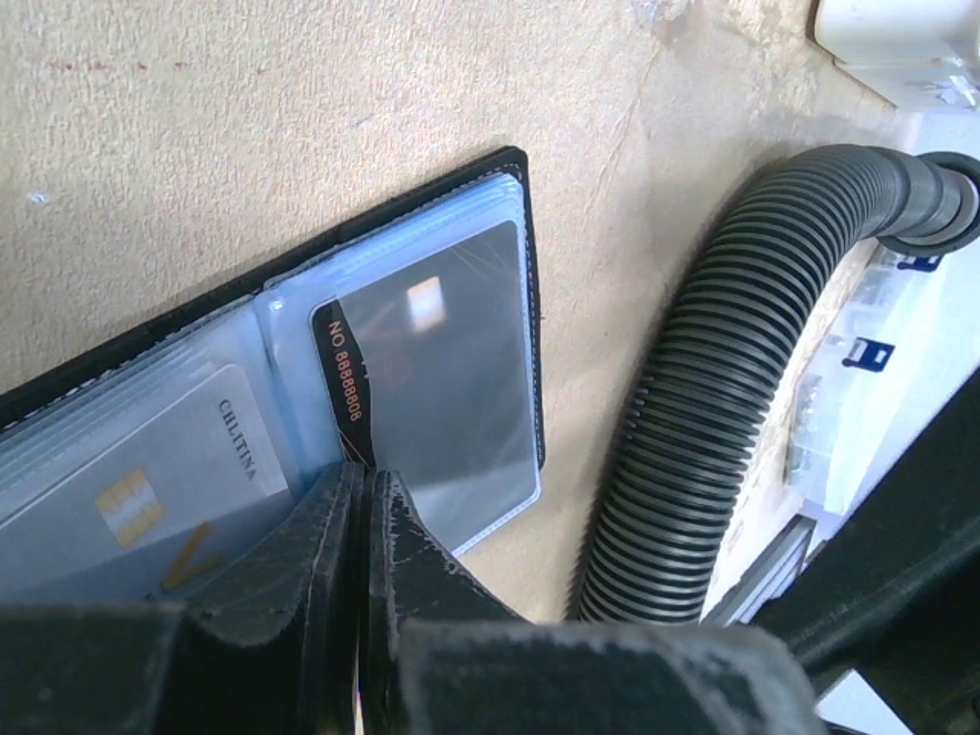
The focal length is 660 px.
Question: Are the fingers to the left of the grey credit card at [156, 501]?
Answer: No.

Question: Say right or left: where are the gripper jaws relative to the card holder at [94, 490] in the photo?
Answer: right

